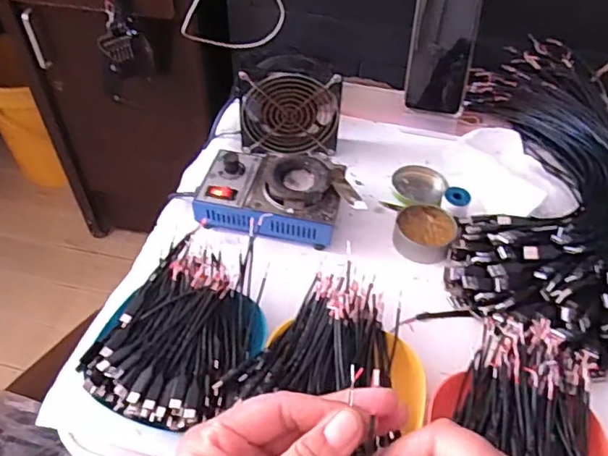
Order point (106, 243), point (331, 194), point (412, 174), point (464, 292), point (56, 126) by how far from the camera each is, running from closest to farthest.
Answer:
point (464, 292) → point (331, 194) → point (412, 174) → point (56, 126) → point (106, 243)

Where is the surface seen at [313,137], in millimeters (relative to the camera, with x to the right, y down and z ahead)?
(11, -112, 674)

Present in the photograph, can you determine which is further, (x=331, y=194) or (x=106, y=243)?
(x=106, y=243)

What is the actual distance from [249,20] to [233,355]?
20.25 inches

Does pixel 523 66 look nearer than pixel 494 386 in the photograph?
No

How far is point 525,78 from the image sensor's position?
72.2cm

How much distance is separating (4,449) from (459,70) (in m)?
0.773

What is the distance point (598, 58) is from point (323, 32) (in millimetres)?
360

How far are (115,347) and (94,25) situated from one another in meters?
0.637

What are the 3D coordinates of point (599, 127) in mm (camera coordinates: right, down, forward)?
(362, -124, 669)

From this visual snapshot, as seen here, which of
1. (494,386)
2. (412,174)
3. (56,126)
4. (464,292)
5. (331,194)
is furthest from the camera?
(56,126)

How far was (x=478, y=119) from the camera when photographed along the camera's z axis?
75.8cm

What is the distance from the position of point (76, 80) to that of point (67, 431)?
71.8cm

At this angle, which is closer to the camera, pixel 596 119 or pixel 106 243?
pixel 596 119

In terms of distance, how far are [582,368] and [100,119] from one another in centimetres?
91.4

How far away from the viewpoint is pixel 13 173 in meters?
1.405

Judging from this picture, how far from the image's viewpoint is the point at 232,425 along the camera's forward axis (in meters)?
0.251

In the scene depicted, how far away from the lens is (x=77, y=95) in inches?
39.43

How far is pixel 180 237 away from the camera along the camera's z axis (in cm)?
52.0

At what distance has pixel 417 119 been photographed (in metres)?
0.738

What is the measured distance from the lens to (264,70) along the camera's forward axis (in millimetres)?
616

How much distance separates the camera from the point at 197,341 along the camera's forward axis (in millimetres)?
454

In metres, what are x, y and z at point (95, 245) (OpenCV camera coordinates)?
(-0.467, 0.038, 1.222)
